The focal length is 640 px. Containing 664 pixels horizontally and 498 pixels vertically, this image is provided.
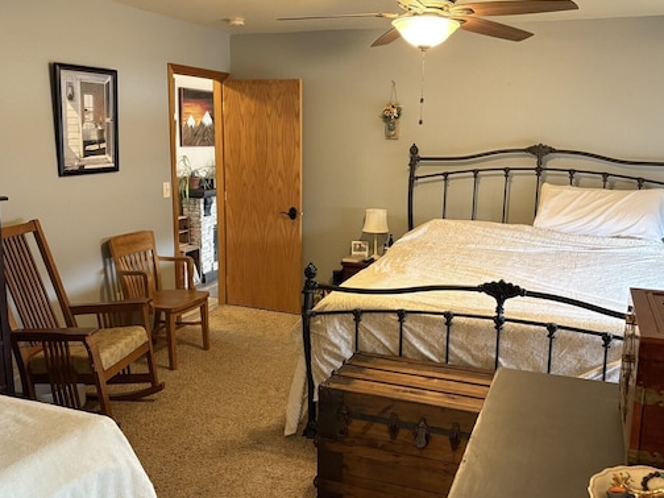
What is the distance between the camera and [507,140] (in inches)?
184

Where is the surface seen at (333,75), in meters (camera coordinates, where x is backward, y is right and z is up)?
(-5.11, 0.02, 1.39)

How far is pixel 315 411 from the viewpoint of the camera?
3117 mm

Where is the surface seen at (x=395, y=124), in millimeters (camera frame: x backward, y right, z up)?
(-4932, 495, 963)

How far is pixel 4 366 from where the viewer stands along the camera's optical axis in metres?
2.94

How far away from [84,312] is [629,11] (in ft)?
12.5

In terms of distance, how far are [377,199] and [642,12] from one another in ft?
7.36

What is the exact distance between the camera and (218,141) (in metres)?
5.46

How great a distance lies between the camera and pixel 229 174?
545 centimetres

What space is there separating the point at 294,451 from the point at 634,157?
3073mm

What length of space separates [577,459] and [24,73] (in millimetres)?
3389

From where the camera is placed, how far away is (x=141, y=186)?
4.49 m

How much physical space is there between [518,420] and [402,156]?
3835 millimetres

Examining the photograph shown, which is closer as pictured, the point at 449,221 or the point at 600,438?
the point at 600,438

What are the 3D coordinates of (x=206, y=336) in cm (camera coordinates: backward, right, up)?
(-446, -88, -61)

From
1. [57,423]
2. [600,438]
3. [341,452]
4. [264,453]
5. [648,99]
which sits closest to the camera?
[600,438]

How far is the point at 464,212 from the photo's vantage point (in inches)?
192

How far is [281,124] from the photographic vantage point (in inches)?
203

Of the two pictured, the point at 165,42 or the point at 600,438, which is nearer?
the point at 600,438

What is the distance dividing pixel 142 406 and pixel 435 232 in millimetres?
2206

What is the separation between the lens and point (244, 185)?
5398 millimetres

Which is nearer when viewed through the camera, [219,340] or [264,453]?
[264,453]

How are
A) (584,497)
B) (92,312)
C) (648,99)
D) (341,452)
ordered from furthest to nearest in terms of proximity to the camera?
(648,99)
(92,312)
(341,452)
(584,497)
